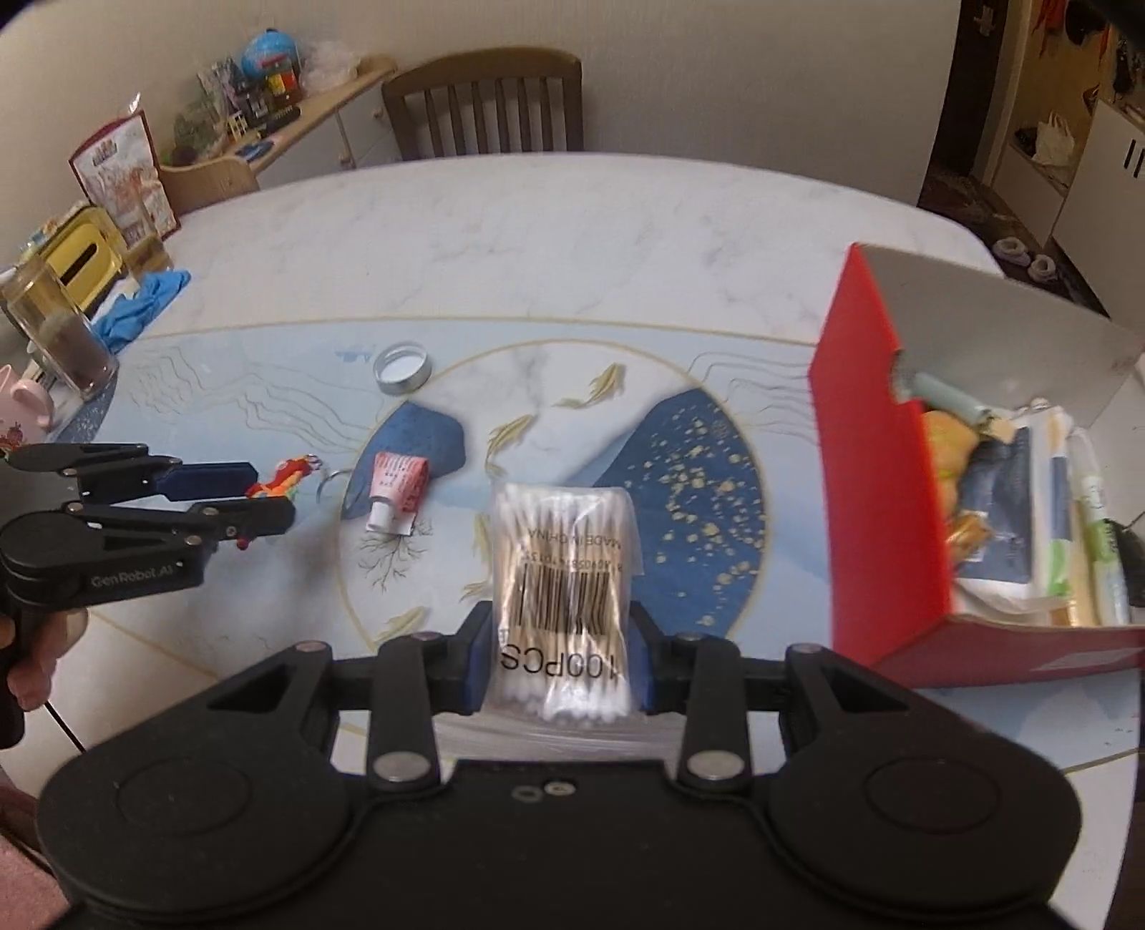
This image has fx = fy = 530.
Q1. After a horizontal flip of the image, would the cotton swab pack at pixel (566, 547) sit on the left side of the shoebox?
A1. no

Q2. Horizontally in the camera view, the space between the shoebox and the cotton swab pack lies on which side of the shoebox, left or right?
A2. left

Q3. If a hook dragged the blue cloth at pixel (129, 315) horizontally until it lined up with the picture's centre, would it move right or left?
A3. right

